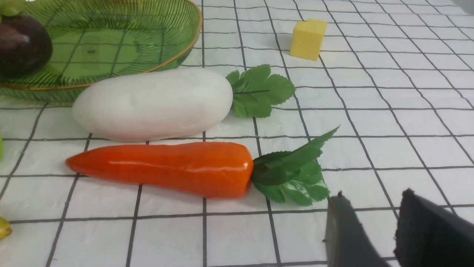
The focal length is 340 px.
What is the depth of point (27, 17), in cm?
33.4
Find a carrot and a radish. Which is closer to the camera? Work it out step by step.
Carrot: pixel (209, 170), depth ≈ 23.8 cm
Radish: pixel (167, 104), depth ≈ 27.0 cm
Compare the depths: 23.8 < 27.0
Closer to the camera: carrot
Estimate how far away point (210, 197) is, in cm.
25.1
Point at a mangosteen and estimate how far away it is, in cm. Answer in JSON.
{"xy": [25, 39], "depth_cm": 32.4}
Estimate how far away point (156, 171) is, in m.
0.245
